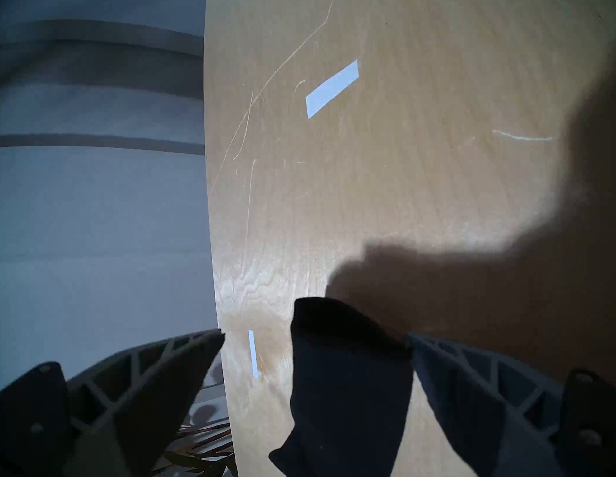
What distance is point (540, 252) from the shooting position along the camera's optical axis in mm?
76

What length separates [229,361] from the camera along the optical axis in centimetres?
30.6

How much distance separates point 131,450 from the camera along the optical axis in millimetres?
60

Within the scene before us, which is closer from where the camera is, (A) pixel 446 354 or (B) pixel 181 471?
(A) pixel 446 354

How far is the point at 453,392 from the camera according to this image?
76 mm

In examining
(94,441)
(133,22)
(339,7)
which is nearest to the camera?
(94,441)

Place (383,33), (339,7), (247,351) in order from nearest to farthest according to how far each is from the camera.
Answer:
(383,33) → (339,7) → (247,351)

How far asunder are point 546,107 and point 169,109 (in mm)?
1986

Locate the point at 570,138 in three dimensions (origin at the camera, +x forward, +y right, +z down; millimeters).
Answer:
(68, 75, -30)

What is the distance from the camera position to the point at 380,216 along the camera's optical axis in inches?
5.04

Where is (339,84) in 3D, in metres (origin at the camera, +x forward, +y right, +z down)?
(0.148, 0.017, -0.083)

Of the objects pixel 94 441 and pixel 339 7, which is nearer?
pixel 94 441

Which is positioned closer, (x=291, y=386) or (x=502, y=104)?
(x=502, y=104)

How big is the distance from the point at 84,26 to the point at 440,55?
83.18 inches

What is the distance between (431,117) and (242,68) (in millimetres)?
211

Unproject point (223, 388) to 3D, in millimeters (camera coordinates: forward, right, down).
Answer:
(1495, -478, 835)

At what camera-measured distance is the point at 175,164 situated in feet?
4.802

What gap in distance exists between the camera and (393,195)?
0.402 feet

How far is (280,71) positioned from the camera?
197mm

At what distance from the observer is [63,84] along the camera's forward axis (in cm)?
133.2

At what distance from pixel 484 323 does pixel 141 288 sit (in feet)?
5.447

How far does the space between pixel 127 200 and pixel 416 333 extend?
1.519 metres

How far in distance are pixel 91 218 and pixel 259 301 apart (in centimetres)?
136.8
